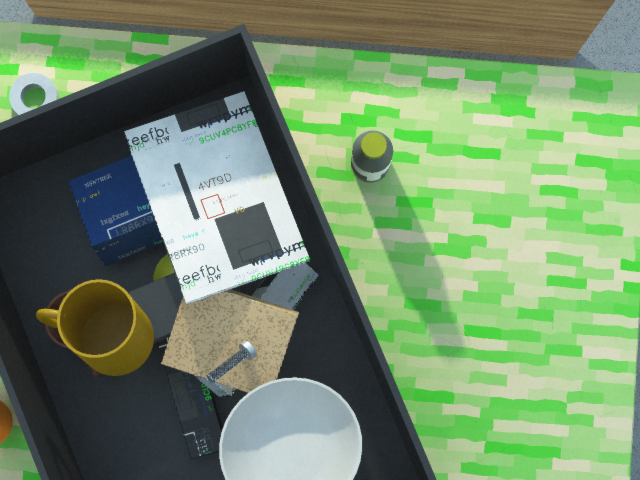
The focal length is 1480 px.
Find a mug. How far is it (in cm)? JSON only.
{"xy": [103, 327], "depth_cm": 173.3}
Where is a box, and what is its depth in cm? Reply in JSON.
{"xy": [222, 334], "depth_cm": 172.1}
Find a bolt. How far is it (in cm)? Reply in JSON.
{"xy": [233, 361], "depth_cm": 169.5}
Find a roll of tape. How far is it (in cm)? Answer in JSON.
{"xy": [26, 85], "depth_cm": 188.2}
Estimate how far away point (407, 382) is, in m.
1.858
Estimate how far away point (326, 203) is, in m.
1.884
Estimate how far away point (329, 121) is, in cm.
189.6
